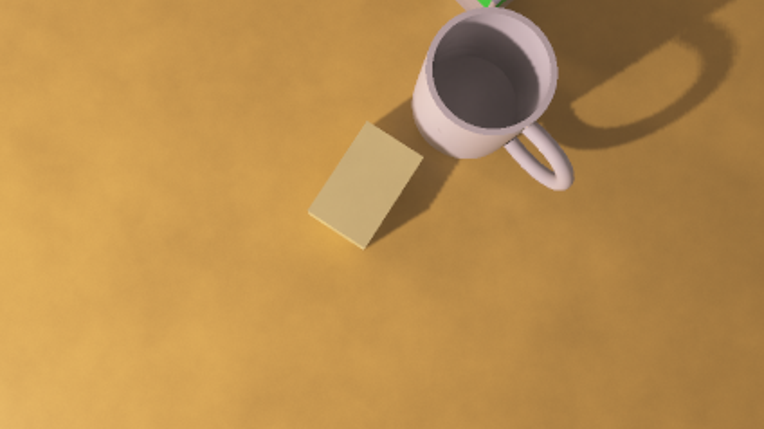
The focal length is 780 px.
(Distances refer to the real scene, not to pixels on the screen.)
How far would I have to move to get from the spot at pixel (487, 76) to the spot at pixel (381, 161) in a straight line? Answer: ~3.7 inches
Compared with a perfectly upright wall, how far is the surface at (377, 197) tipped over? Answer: ~90 degrees
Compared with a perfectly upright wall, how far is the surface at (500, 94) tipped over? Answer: ~90 degrees
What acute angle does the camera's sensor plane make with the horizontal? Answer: ~6 degrees
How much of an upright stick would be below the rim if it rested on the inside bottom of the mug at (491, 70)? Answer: ~3.2 inches
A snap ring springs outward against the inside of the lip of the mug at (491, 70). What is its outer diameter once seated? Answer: ~2.5 inches
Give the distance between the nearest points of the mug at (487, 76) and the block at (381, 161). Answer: ~0.5 inches
